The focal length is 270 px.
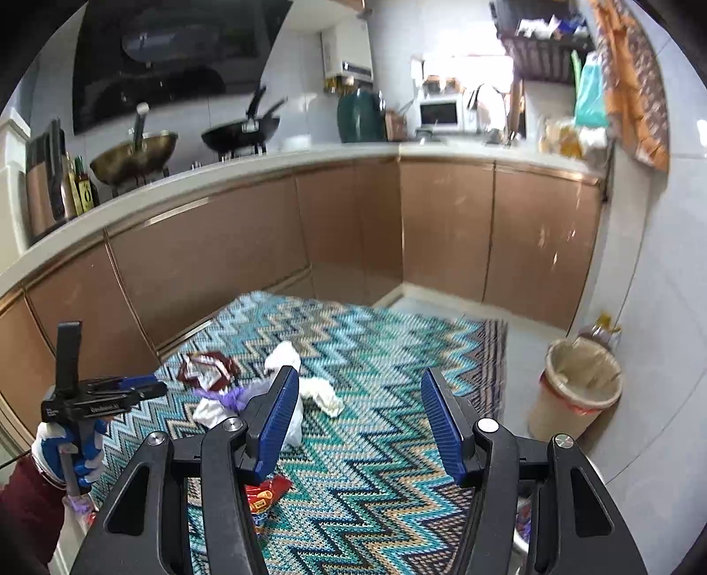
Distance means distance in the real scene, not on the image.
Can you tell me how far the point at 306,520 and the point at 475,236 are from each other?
1.156 m

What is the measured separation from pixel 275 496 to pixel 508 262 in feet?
3.778

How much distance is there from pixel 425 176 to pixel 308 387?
1.068m

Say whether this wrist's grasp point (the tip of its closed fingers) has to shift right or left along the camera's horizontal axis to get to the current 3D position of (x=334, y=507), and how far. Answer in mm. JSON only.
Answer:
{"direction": "left", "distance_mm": 28}

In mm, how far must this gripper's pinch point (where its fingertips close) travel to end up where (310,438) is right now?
239

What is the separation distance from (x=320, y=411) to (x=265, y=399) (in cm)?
28.6

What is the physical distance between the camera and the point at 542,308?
3.324 ft

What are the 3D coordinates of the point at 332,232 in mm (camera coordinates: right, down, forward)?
(-98, -243, 952)

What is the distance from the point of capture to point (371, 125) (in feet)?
3.805

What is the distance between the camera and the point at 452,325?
18.81 inches

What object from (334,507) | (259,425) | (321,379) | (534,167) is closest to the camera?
(259,425)

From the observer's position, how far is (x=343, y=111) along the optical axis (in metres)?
1.156

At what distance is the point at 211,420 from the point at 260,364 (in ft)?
0.457

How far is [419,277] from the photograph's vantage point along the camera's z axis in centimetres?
138.9

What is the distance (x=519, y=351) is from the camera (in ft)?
3.344

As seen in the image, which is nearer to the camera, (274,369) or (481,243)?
(274,369)

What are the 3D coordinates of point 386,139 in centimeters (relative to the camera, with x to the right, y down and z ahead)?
(13.2, -79.5, 117.9)

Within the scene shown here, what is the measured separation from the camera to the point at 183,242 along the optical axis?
54.8 centimetres

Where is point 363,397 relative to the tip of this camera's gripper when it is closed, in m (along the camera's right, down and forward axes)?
(0.004, 0.100, 0.238)

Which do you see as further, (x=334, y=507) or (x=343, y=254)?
(x=343, y=254)

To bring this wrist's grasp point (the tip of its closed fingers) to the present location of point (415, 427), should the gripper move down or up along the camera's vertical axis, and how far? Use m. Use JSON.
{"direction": "down", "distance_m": 0.124}

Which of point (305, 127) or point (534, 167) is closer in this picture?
point (534, 167)

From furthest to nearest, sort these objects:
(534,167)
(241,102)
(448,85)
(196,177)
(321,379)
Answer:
(448,85), (241,102), (534,167), (196,177), (321,379)

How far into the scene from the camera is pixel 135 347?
0.494 meters

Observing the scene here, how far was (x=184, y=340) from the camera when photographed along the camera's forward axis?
608mm

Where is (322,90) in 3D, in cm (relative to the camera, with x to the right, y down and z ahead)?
(-23.0, -129.0, 129.2)

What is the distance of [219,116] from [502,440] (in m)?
1.418
